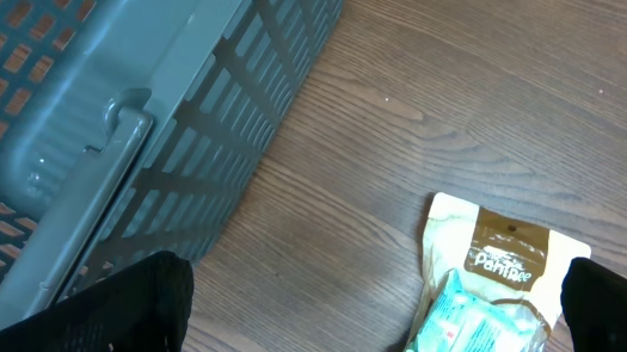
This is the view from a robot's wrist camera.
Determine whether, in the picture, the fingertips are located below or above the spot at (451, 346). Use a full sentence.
In the picture, the fingertips are above the spot at (451, 346).
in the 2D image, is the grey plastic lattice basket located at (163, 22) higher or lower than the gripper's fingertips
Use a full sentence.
In the 2D image, the grey plastic lattice basket located at (163, 22) appears higher than the gripper's fingertips.
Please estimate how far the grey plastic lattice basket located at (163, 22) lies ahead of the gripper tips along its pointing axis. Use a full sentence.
Ignoring sideways offset, the grey plastic lattice basket is ahead of the fingertips along the gripper's pointing direction by 36.1 cm.
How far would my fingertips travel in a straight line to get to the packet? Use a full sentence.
The distance from the fingertips to the packet is 28.9 cm.
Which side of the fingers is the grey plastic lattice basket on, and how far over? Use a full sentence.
Laterally, the grey plastic lattice basket lies away from the gripper tips by 22.8 cm to the left.
